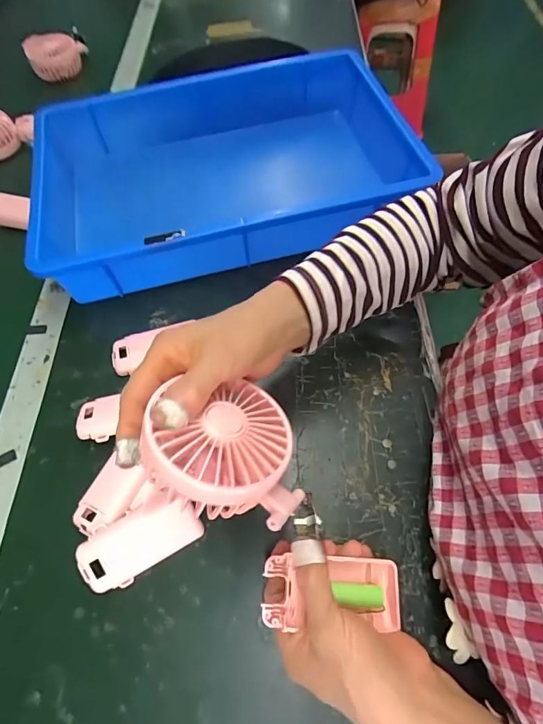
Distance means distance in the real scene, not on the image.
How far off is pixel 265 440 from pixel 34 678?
262 millimetres

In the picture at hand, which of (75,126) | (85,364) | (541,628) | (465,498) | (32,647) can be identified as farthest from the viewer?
(75,126)

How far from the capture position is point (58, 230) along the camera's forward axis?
1.395 ft

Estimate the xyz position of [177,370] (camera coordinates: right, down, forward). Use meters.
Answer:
(-0.059, 0.005, 0.247)

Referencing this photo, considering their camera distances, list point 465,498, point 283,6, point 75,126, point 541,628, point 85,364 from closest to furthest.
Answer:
point 541,628, point 465,498, point 85,364, point 75,126, point 283,6

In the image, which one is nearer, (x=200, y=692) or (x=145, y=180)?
(x=200, y=692)

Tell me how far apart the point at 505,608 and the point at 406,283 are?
23.4cm

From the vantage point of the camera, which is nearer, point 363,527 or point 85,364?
point 363,527

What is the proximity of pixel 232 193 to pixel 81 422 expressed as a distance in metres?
0.466

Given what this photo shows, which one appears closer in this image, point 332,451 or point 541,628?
point 541,628

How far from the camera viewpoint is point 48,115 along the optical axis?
1.668 ft

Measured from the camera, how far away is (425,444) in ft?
1.189

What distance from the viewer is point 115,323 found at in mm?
443

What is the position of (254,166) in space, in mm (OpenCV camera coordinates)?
(-27, -316, 634)

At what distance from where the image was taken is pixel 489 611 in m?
0.227

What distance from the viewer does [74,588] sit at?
1.051 feet

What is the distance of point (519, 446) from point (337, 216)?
0.294 m

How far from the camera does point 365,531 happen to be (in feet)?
1.086

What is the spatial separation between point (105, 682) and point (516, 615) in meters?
0.282

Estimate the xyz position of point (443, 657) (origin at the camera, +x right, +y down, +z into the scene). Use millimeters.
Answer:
(125, 215, 289)

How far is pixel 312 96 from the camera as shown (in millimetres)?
598

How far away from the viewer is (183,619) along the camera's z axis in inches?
12.12

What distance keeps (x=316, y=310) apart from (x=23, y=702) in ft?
1.168
